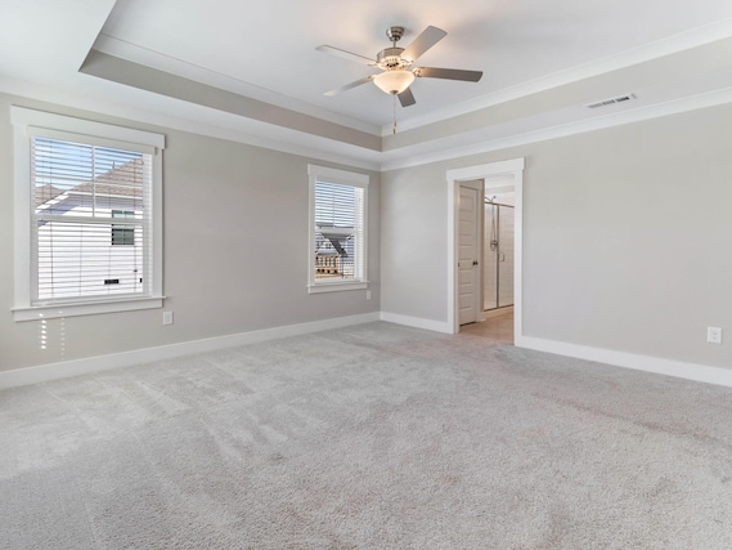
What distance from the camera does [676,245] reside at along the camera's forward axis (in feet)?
12.0

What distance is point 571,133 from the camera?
167 inches

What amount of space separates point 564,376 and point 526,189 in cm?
214

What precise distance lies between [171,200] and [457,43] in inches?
119

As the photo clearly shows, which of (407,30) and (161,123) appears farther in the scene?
(161,123)

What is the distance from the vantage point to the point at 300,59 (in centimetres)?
339

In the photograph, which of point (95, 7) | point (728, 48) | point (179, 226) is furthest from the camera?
point (179, 226)

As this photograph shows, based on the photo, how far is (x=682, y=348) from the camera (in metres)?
3.64

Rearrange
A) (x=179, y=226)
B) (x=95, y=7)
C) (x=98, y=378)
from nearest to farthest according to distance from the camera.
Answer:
(x=95, y=7)
(x=98, y=378)
(x=179, y=226)

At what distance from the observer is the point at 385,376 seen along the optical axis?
357 cm

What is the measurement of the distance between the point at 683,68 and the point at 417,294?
12.2ft

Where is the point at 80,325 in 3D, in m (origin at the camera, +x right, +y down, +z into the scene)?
(-2.56, 0.45, 3.57)

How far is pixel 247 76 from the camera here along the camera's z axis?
3705mm

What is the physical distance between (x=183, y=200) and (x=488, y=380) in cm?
346

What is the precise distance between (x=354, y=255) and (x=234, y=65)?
318 centimetres

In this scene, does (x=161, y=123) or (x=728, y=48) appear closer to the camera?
(x=728, y=48)

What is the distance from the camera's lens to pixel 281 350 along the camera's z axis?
4424mm

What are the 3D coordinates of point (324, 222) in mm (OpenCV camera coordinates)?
(-578, -735, 5601)

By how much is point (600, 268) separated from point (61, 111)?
205 inches

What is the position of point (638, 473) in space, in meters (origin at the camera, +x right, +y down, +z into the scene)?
(1.37, 0.99, 2.04)

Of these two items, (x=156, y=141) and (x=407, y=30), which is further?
(x=156, y=141)

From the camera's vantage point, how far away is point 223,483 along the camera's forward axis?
191 cm

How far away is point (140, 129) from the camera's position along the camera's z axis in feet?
12.6
